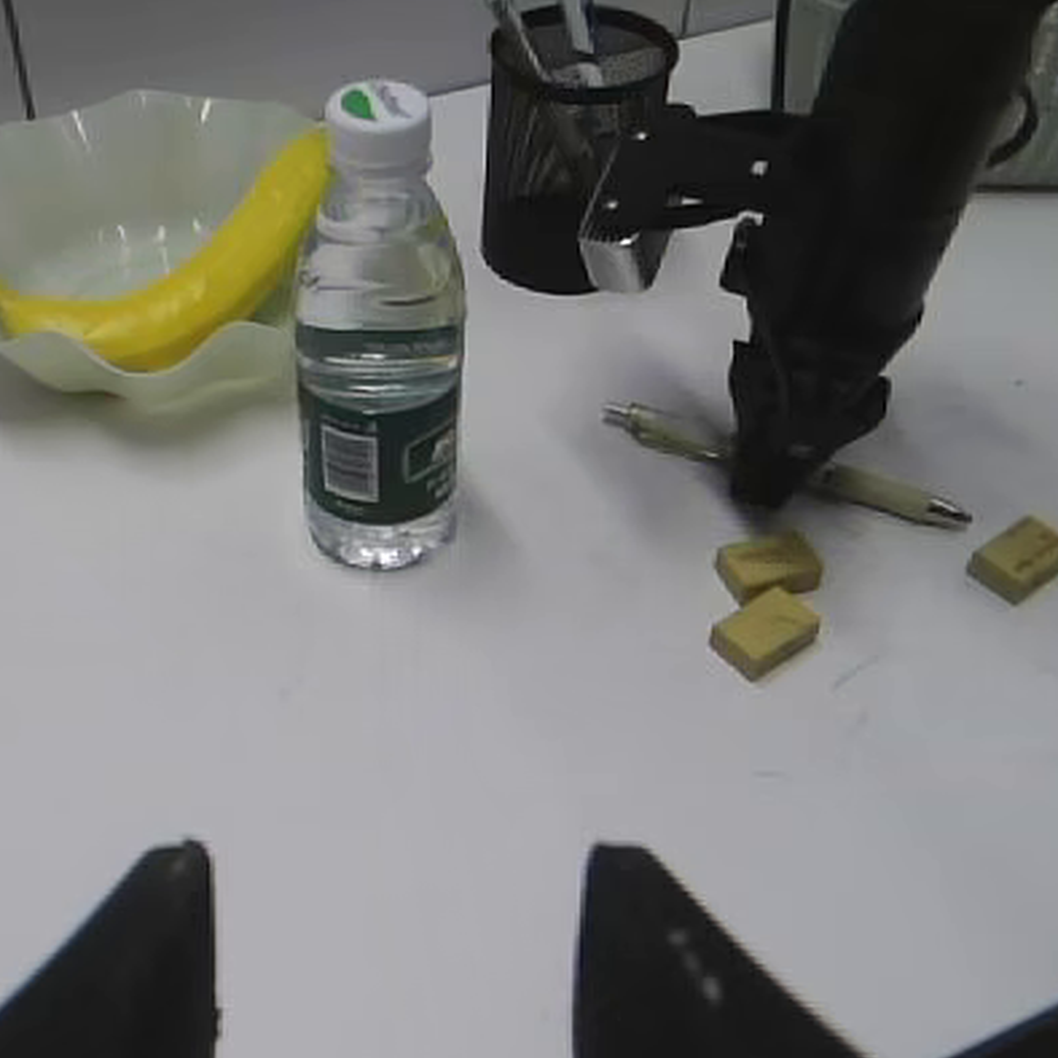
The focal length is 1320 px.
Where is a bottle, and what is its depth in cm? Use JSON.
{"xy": [377, 277], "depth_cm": 41.0}
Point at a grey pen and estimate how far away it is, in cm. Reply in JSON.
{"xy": [841, 484], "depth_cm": 51.6}
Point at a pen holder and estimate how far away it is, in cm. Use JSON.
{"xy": [557, 130], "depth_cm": 56.5}
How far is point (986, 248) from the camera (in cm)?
63.6
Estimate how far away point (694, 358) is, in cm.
58.1
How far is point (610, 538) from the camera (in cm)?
50.4
